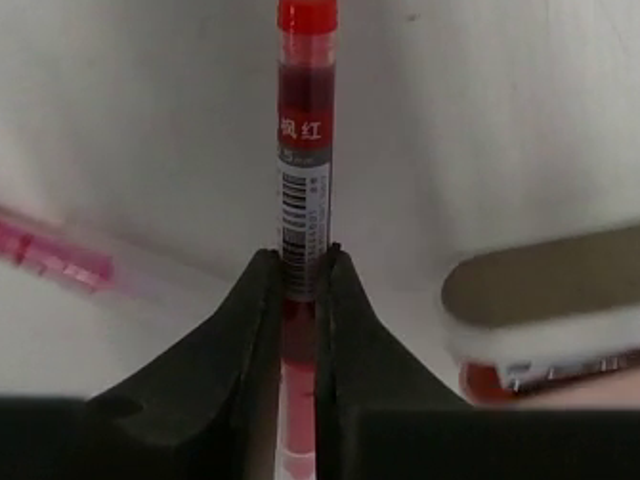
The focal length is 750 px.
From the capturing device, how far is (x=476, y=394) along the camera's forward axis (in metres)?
0.159

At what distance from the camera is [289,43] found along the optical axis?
0.382ft

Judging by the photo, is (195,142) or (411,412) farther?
(195,142)

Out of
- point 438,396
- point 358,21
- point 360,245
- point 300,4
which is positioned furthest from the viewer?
point 360,245

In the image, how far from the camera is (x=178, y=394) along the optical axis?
8.0 cm

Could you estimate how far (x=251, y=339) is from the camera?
0.099 meters

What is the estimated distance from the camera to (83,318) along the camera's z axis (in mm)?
184

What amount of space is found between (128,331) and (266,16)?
0.089 metres

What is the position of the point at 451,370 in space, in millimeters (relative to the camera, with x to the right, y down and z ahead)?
(33, 32, 187)

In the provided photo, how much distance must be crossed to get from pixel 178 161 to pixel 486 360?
2.93 inches

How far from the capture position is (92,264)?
0.555 feet

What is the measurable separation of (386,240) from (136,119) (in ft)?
0.192

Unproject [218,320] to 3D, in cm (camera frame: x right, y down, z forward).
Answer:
(-1.4, 1.1, 10.6)

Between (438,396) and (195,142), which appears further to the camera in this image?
(195,142)

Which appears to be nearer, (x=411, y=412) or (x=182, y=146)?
(x=411, y=412)

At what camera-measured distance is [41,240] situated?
166 millimetres

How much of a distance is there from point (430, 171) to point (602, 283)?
4.0 cm

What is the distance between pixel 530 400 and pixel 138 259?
0.297 feet

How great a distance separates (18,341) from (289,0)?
12.1 cm

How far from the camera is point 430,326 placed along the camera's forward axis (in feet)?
0.585

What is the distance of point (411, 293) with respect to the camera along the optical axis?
0.566 feet

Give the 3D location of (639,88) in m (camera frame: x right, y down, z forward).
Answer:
(0.060, -0.029, 0.138)

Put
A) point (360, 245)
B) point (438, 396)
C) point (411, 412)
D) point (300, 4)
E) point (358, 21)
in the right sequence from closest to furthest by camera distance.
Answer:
1. point (411, 412)
2. point (438, 396)
3. point (300, 4)
4. point (358, 21)
5. point (360, 245)
